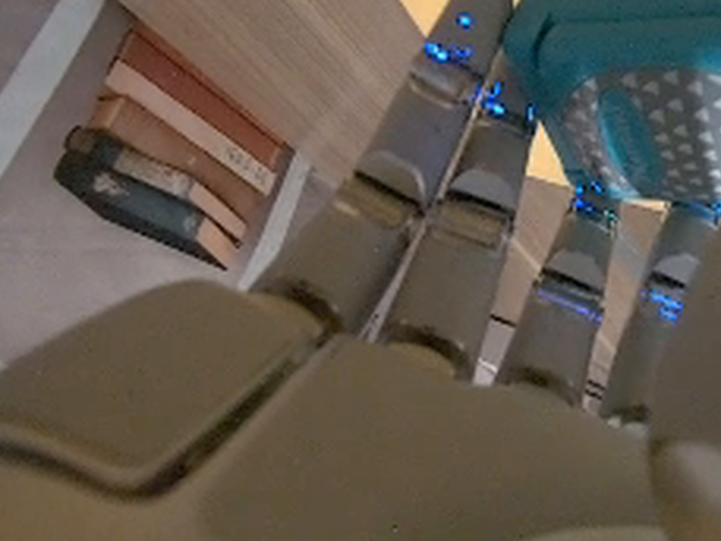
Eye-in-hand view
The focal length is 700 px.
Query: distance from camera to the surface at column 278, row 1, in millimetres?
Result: 308 millimetres
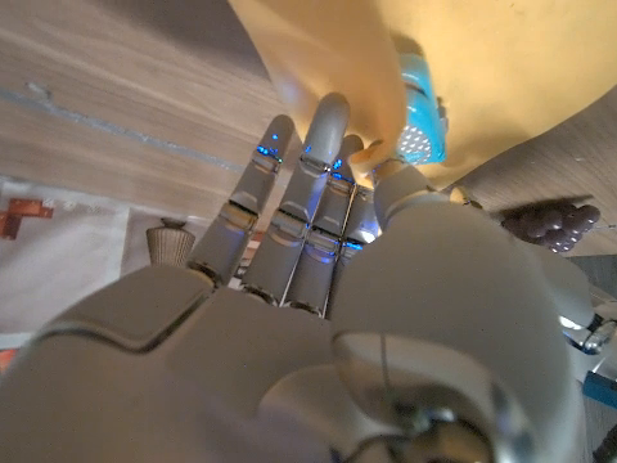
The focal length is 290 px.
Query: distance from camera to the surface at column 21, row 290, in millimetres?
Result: 391 millimetres
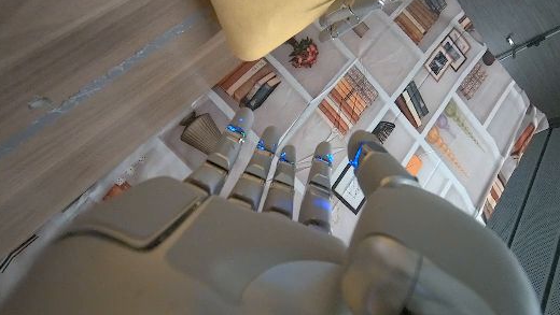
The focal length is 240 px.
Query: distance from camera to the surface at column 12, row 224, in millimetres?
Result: 327 millimetres
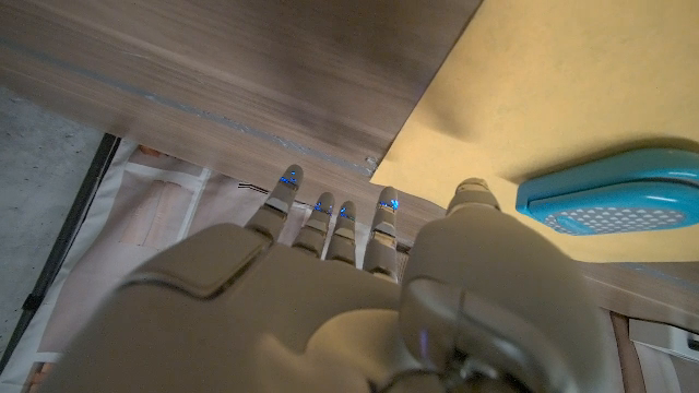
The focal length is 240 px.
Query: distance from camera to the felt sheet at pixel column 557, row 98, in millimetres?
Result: 123 millimetres
